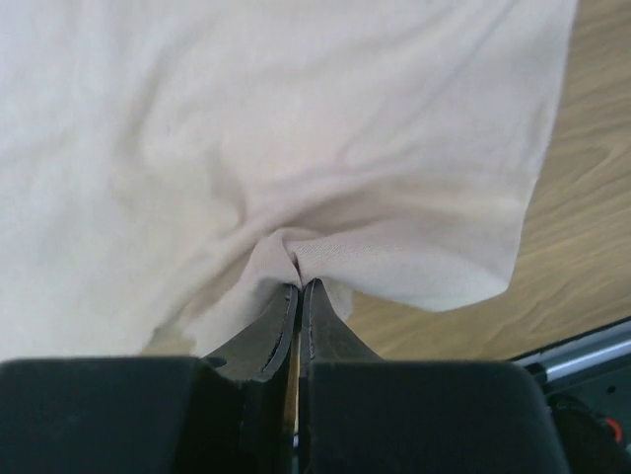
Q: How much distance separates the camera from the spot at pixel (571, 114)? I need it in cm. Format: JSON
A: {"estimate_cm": 21.3}
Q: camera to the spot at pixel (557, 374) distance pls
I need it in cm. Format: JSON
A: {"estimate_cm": 26.6}
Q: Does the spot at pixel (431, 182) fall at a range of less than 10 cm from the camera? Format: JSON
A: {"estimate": false}
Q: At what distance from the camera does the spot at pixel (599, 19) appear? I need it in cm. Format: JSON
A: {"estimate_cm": 20.0}
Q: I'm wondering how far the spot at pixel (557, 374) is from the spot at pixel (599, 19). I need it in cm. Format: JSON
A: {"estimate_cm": 21.8}
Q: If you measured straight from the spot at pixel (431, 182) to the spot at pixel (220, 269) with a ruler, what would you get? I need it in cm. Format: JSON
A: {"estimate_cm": 12.5}
